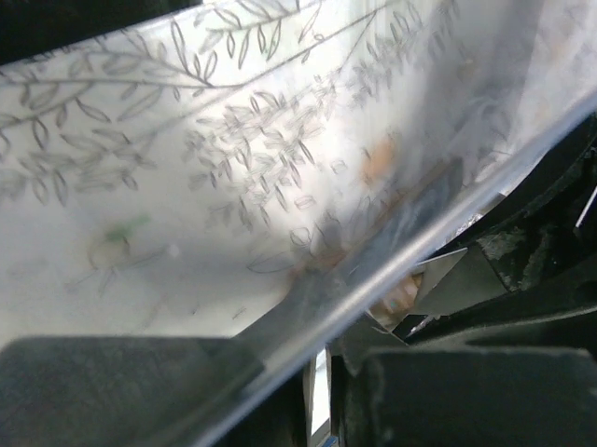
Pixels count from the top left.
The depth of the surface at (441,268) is 0.176m.
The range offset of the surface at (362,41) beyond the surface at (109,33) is 0.036m.
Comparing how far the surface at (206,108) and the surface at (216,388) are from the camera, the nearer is the surface at (216,388).
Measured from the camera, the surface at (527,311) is 0.130m away.
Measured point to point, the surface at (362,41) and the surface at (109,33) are 0.061m apart.
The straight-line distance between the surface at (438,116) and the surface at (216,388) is 0.140m.
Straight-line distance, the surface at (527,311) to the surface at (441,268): 0.049m.
